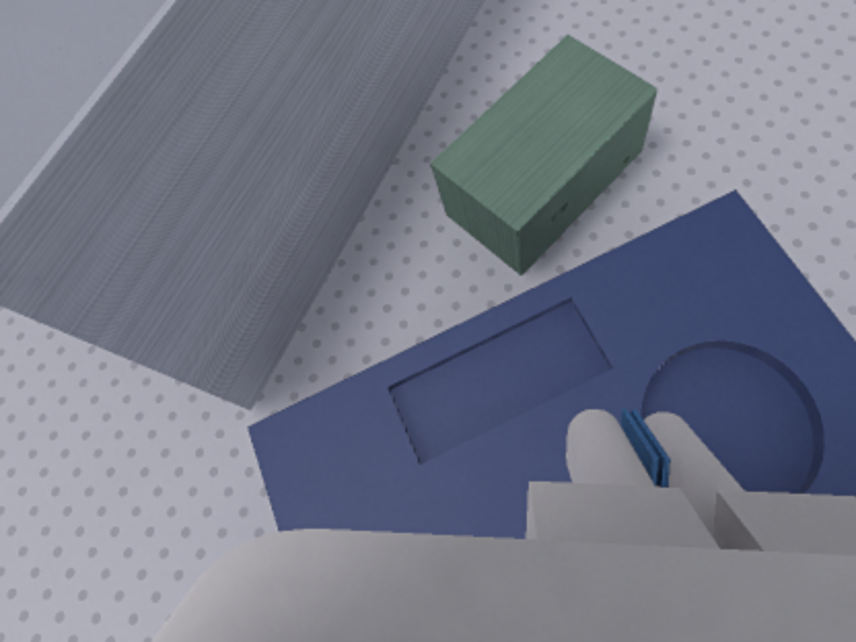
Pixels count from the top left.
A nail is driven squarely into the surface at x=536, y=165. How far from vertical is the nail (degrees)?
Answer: 0 degrees
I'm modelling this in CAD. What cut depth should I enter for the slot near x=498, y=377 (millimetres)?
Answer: 4 millimetres
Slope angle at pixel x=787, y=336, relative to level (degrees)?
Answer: 0 degrees
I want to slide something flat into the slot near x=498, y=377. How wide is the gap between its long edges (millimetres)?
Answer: 26 millimetres
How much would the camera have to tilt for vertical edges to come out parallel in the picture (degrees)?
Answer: 69 degrees
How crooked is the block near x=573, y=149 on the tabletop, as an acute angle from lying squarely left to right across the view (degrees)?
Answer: 45 degrees
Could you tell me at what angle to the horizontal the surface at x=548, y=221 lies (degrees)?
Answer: 89 degrees
